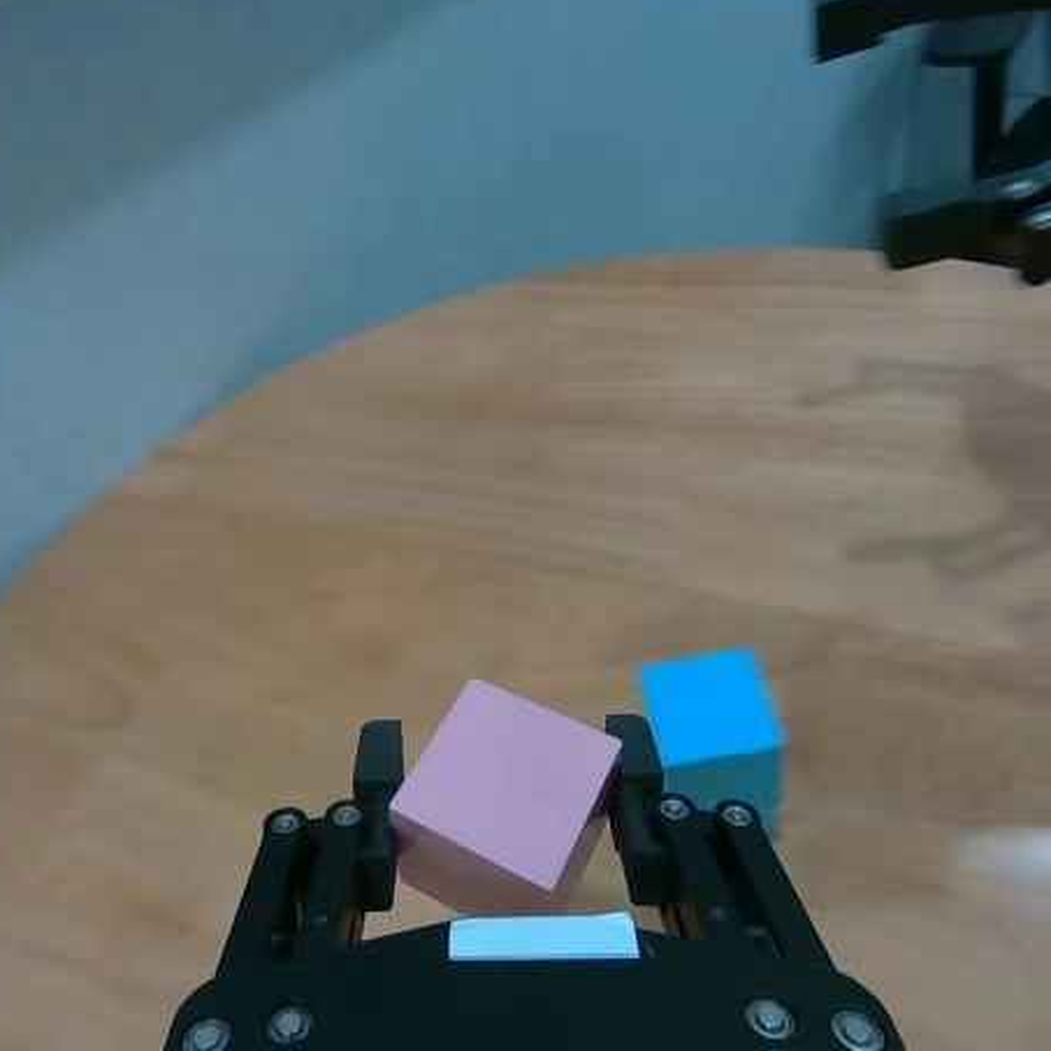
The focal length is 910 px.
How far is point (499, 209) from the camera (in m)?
0.63
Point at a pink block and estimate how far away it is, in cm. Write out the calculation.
Pixel: (504, 794)
Opposite edges: (452, 908), (550, 711)
Span in pixels = sqrt((550 - 452)^2 + (908 - 711)^2) = 220 px
Real span: about 3.9 cm
Distance = focal length * real span / span in pixels = 910 * 3.9 / 220 = 16.1 cm
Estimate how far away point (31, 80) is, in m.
0.38
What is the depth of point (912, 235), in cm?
20.3
